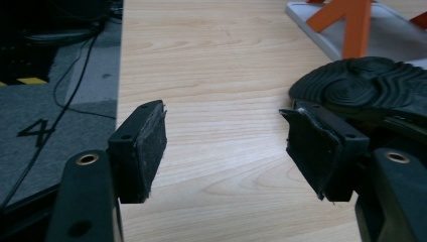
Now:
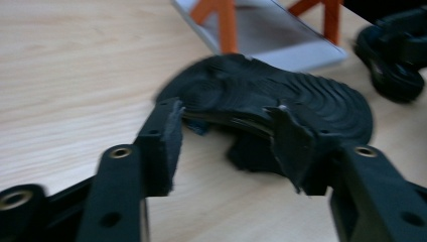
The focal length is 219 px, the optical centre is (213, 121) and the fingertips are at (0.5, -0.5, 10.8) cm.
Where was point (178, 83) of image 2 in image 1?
[313, 80]
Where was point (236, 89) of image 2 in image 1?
[389, 88]
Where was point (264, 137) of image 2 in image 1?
[417, 139]
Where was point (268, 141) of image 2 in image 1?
[419, 143]
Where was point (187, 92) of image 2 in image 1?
[332, 87]
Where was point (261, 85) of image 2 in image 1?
[419, 86]
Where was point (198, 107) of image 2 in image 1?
[350, 102]
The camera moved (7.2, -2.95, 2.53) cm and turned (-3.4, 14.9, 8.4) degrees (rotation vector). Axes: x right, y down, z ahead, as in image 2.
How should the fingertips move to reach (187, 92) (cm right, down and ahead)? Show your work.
In image 1: (332, 87)
Lens distortion: small
With the camera's turn undone = (332, 87) rotated by (3.4, -14.9, -8.4) degrees = (261, 66)
Parallax in x = 261 − 187 = 74 px
Pixels from centre = 261 − 213 = 48 px
Depth = (focal length × move right − pixels from centre × move ahead) / parallax = (219 × 7.2 − 48 × 2.53) / 74 = (1576.8 − 121.44) / 74 = 1455.36 / 74 = 19.7 cm
Right of the camera = (x − centre x) × depth / focal length = (187 − 213) × 19.7 / 219 = -2.3 cm
Down from the camera = (y − centre y) × depth / focal length = (92 − 121) × 19.7 / 219 = -2.6 cm
From the fingertips = (right, down, depth) − fingertips = (-2.3, -2.6, 19.7) − (0.5, -0.5, 10.8) = (-2.8, -2.1, 8.9) cm
Would the fingertips close on that exact spot? no
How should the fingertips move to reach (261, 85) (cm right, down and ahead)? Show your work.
In image 1: (419, 86)
Lens distortion: small
With the camera's turn undone = (419, 86) rotated by (3.4, -14.9, -8.4) degrees = (327, 58)
Parallax in x = 327 − 261 = 66 px
Pixels from centre = 327 − 213 = 114 px
Depth = (focal length × move right − pixels from centre × move ahead) / parallax = (219 × 7.2 − 114 × 2.53) / 66 = (1576.8 − 288.42) / 66 = 1288.38 / 66 = 19.5 cm
Right of the camera = (x − centre x) × depth / focal length = (261 − 213) × 19.5 / 219 = 4.3 cm
Down from the camera = (y − centre y) × depth / focal length = (85 − 121) × 19.5 / 219 = -3.2 cm
From the fingertips = (right, down, depth) − fingertips = (4.3, -3.2, 19.5) − (0.5, -0.5, 10.8) = (3.8, -2.7, 8.7) cm
Would the fingertips close on that exact spot? no
